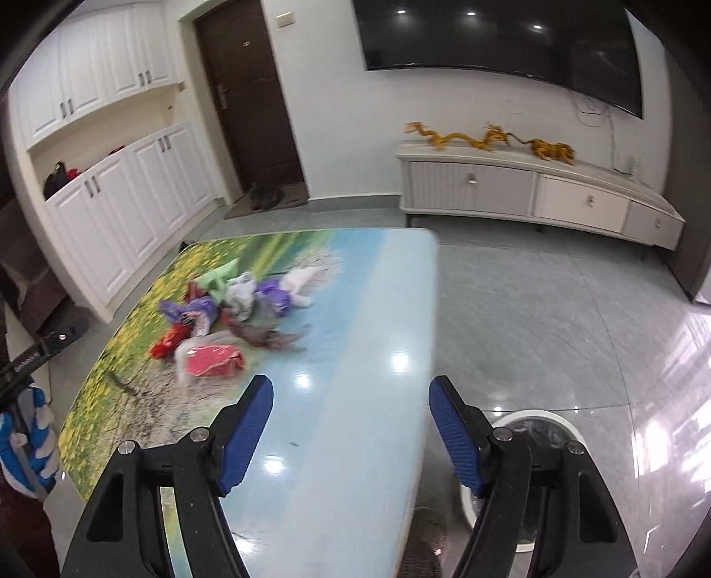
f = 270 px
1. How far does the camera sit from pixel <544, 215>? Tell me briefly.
The camera is 101 centimeters from pixel <544, 215>.
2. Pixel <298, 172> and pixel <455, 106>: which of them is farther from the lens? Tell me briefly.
Farther: pixel <298, 172>
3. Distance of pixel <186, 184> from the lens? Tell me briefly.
Approximately 180 centimeters.
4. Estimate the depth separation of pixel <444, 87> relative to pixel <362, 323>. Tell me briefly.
61 centimeters more distance.
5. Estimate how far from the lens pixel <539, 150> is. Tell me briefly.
About 89 centimeters from the camera.
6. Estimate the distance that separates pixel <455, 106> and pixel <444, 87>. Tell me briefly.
I'd say 11 centimeters.
